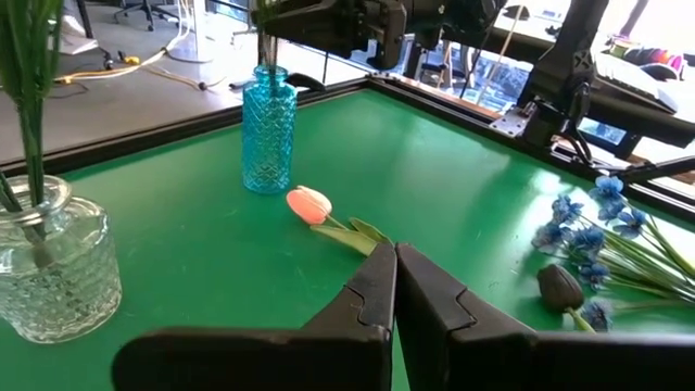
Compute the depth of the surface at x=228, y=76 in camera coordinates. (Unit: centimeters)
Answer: About 329.4 centimeters.
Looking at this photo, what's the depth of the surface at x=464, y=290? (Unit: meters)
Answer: About 0.075 meters.
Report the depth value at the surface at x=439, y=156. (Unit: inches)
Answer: About 22.4 inches.
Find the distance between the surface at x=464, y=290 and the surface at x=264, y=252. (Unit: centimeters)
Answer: About 28.1 centimeters.
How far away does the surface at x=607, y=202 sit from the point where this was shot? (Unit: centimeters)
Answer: About 36.0 centimeters.
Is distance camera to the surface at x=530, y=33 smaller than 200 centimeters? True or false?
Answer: True.
